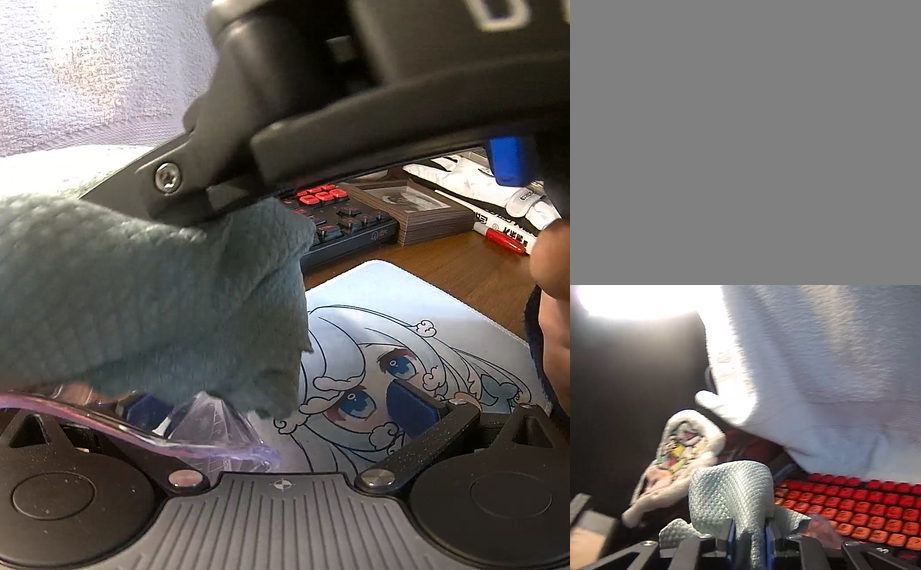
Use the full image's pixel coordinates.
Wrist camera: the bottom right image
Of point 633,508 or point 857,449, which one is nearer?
point 633,508

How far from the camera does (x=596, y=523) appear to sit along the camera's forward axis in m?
0.114

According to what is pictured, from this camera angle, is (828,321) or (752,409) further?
(752,409)

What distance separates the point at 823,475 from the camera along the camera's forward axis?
327mm

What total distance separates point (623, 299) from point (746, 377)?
257mm

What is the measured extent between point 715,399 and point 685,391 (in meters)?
0.104

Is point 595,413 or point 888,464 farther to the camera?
point 595,413

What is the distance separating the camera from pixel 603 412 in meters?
0.354

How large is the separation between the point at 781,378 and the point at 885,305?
0.159 meters

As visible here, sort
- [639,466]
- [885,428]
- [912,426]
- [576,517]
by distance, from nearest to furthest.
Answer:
[576,517] < [912,426] < [885,428] < [639,466]

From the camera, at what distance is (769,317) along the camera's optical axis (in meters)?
0.302

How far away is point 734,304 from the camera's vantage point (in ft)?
1.004

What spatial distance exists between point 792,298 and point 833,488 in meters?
0.229

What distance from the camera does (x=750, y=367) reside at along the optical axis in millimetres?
315

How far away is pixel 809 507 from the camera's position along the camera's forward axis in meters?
0.280

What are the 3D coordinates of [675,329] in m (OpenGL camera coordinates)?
(-0.122, 0.174, -0.429)

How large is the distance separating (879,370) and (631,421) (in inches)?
13.78

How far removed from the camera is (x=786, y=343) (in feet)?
1.012

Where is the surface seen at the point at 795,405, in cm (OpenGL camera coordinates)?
(6.4, 3.0, -34.1)

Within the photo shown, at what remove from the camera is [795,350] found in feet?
1.007

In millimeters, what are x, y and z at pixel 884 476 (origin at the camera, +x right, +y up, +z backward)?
(169, -55, -283)

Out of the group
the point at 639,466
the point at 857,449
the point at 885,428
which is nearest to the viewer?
the point at 885,428

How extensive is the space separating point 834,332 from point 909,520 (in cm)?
21.1
